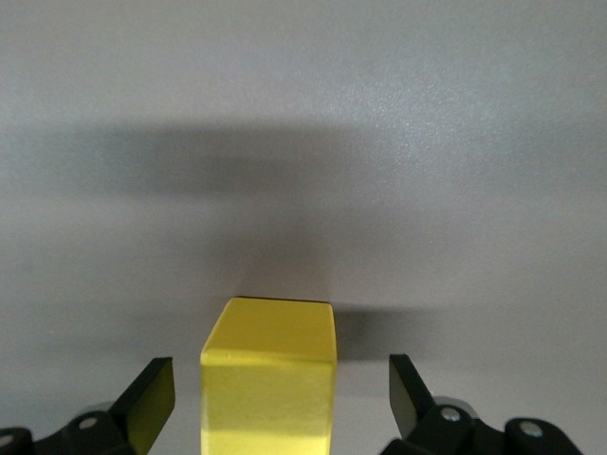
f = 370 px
fingertip-to-yellow block at (270, 374) lateral offset: Left by 0.2 cm.
camera range to the yellow block at (270, 374): 13.0 cm.
